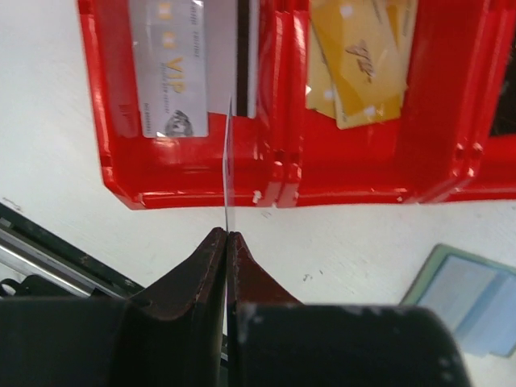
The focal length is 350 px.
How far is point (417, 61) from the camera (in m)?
0.27
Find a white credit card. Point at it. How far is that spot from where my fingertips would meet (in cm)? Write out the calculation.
Where the fingertips would meet: pixel (227, 237), depth ≈ 14.9 cm
White credit card: pixel (166, 22), depth ≈ 26.3 cm
Forward = object depth − fingertip depth = 26.3 − 14.9 = 11.4 cm
Right of the fingertips ≈ -5.0 cm
Down from the fingertips ≈ -15.0 cm
Distance = √(forward² + right² + down²) = √(11.4² + (-5.0)² + (-15.0)²) = 19.5 cm
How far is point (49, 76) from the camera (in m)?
0.28
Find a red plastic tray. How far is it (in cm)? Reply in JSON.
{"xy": [161, 172], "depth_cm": 30.0}
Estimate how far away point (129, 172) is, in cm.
26.0
